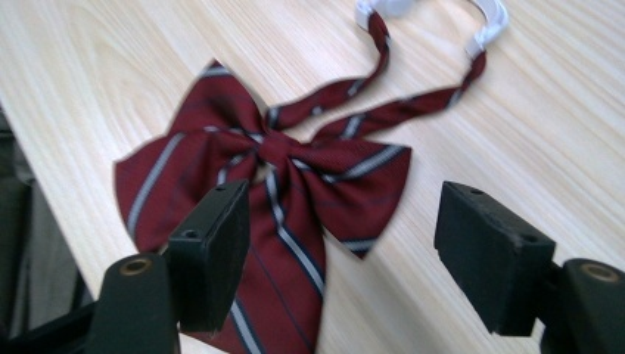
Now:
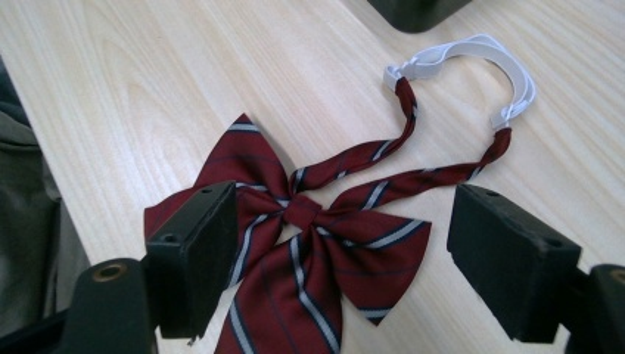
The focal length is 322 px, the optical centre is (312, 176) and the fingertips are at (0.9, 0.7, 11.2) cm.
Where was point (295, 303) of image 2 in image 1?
[275, 241]
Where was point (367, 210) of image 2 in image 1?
[346, 140]
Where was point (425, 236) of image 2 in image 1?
[406, 161]
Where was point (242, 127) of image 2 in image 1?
[214, 72]
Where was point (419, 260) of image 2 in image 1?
[401, 185]
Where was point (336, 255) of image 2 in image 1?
[316, 188]
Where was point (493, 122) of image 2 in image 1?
[468, 52]
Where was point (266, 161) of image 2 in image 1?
[239, 102]
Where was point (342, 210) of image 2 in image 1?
[319, 142]
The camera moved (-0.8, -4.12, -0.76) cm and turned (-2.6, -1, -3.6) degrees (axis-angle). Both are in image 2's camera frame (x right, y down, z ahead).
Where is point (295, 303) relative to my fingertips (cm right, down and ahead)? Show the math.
Same point in image 1: (275, 241)
Lens distortion: small
With the camera's turn undone = (275, 241) rotated by (2.6, 1, 3.6) degrees = (277, 224)
Parallax in y = 224 − 303 = -79 px
Pixels from centre = 224 − 176 = 48 px
Depth = (focal length × move down − pixels from centre × move ahead) ÷ parallax = (322 × (-4.12) − 48 × (-0.76)) ÷ (-79) = (-1326.64 − (-36.48)) ÷ (-79) = -1290.16 ÷ (-79) = 16.3 cm
Right of the camera = (x − centre x) × depth ÷ focal length = (295 − 312) × 16.3 ÷ 322 = -0.9 cm
Down from the camera = (y − centre y) × depth ÷ focal length = (303 − 176) × 16.3 ÷ 322 = 6.4 cm
From the fingertips = (right, down, depth) − fingertips = (-0.9, 6.4, 16.3) − (0.9, 0.7, 11.2) = (-1.8, 5.7, 5.1) cm
Would closing now pinch that exact spot? no
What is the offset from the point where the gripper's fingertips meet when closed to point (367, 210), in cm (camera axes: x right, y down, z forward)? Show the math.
Same point in image 1: (346, 140)
Lens distortion: small
With the camera's turn undone = (346, 140) rotated by (2.6, 1, 3.6) degrees = (355, 127)
Parallax in y = 127 − 210 = -83 px
Pixels from centre = 127 − 176 = -49 px
Depth = (focal length × move down − pixels from centre × move ahead) ÷ parallax = (322 × (-4.12) − (-49) × (-0.76)) ÷ (-83) = (-1326.64 − 37.24) ÷ (-83) = -1363.88 ÷ (-83) = 16.4 cm
Right of the camera = (x − centre x) × depth ÷ focal length = (367 − 312) × 16.4 ÷ 322 = 2.8 cm
Down from the camera = (y − centre y) × depth ÷ focal length = (210 − 176) × 16.4 ÷ 322 = 1.7 cm
From the fingertips = (right, down, depth) − fingertips = (2.8, 1.7, 16.4) − (0.9, 0.7, 11.2) = (1.9, 1.0, 5.2) cm
Would closing now pinch that exact spot? no
